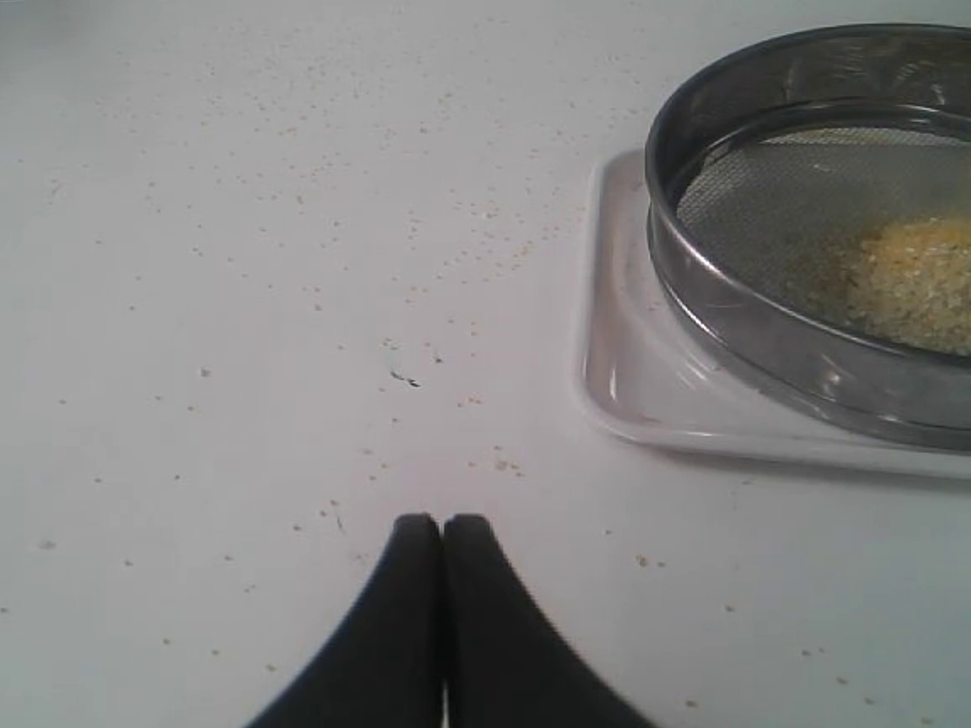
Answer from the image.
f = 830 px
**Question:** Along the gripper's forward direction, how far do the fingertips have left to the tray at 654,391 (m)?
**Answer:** Around 0.188 meters forward.

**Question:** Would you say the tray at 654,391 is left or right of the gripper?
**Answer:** Right, that's it.

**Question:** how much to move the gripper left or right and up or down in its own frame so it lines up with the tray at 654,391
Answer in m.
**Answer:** To center the tray at 654,391 on the tool axis, the gripper moves 0.083 meters right and 0.051 meters down.

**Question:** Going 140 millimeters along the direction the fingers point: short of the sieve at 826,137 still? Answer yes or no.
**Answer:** yes

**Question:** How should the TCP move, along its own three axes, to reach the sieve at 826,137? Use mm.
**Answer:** It's 191 millimeters right, 28 millimeters up and 316 millimeters forward.

